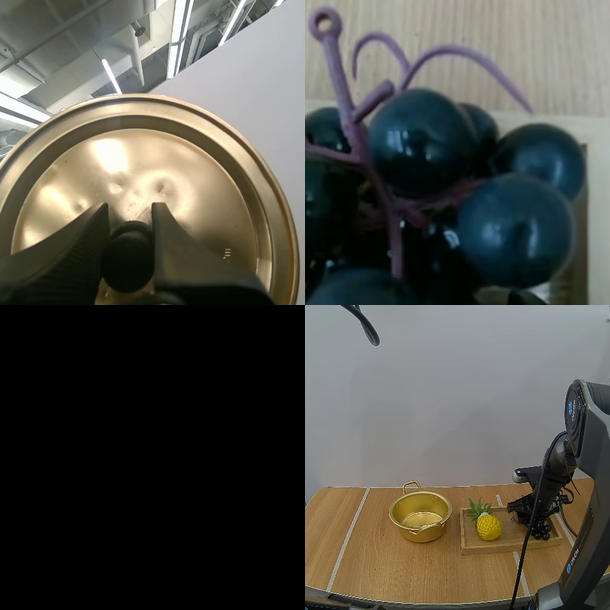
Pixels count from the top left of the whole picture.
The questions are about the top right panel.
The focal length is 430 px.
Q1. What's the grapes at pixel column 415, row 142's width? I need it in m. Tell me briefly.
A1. 0.020 m or so.

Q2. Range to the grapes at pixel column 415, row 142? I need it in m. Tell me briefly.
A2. Estimated at 0.076 m.

